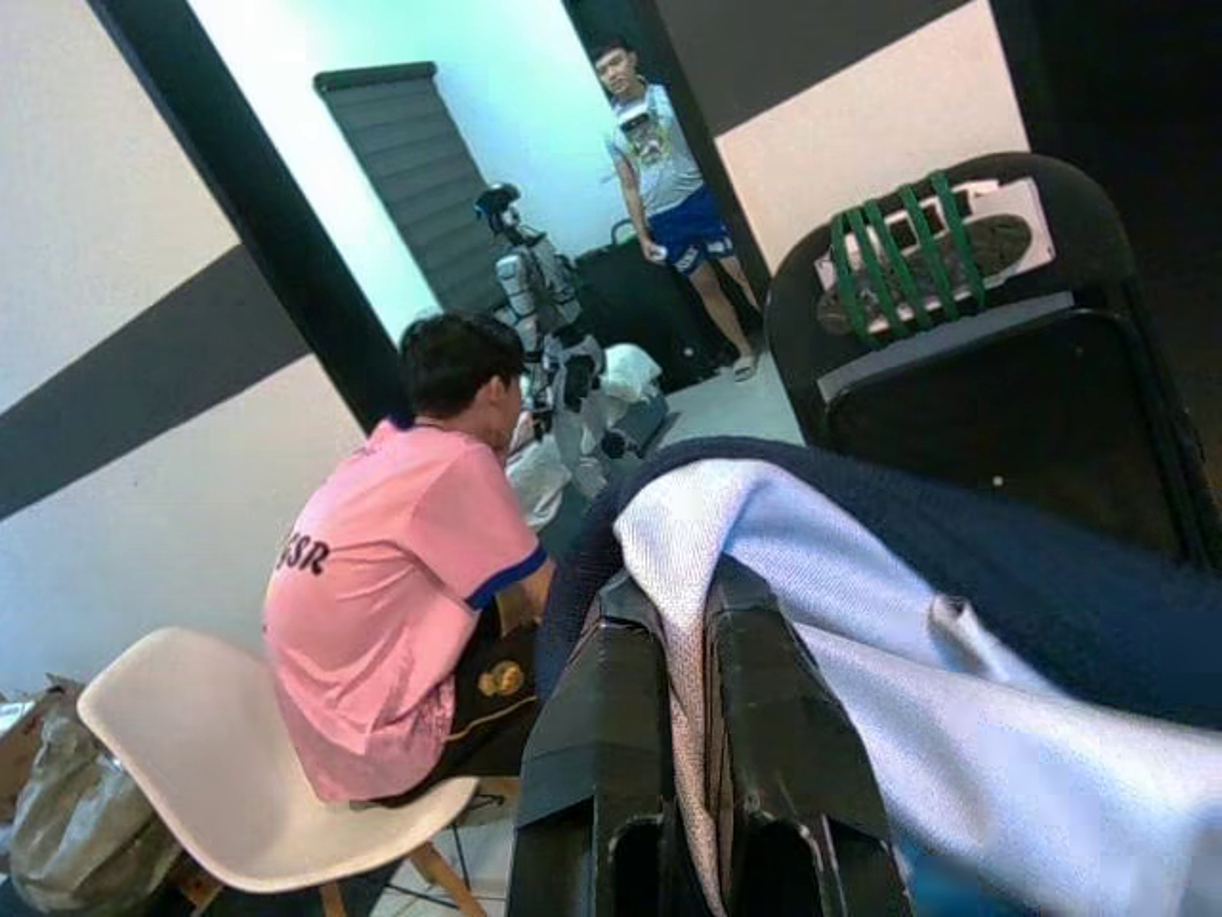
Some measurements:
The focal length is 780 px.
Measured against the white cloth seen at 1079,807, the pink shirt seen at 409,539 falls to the left in the image.
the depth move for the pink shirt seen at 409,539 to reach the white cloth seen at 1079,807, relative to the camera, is closer
